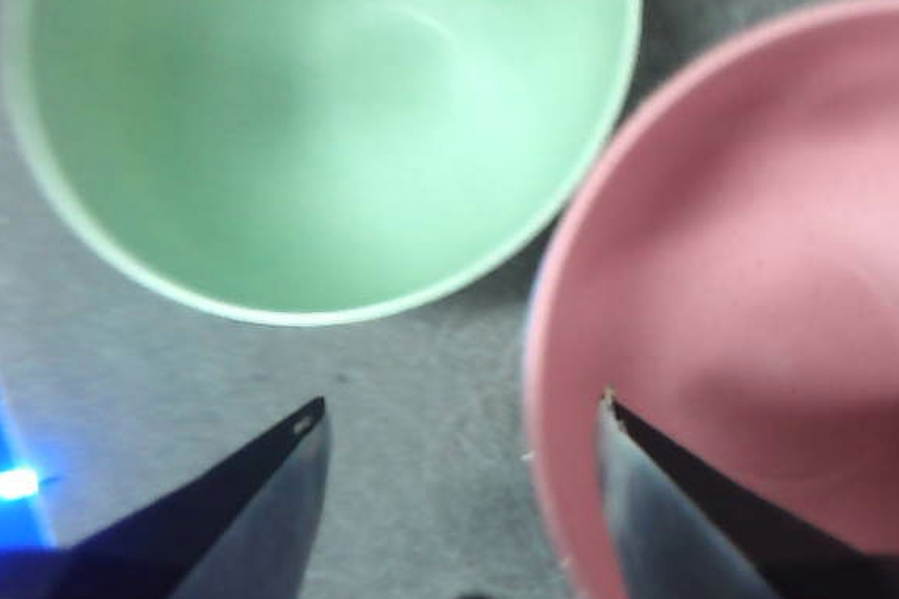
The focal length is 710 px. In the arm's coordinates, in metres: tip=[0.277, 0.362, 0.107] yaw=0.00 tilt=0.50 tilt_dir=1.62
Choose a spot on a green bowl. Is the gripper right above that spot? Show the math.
Green bowl: at (317, 100)
Spot straight below the gripper: (468, 398)
Error right in the image ≈ -0.050 m
Error up in the image ≈ 0.095 m
Image right, in the arm's axes = (cos(yaw), sin(yaw)) = (cos(0.00), sin(0.00)) = (1.000, 0.000)
Image up, in the arm's axes = (-sin(yaw), cos(yaw)) = (0.000, 1.000)
Move = error right × image right + error up × image up = -0.050 × (1.000, 0.000) + 0.095 × (0.000, 1.000) = (-0.050, 0.095) m
Target = tip + move = (0.277, 0.362) + (-0.050, 0.095) = (0.227, 0.457) m
Distance to move = √((-0.050)² + 0.095²) = 0.107 m
Lined up (within 0.02 m)? 0.107 ≥ 0.02, so no
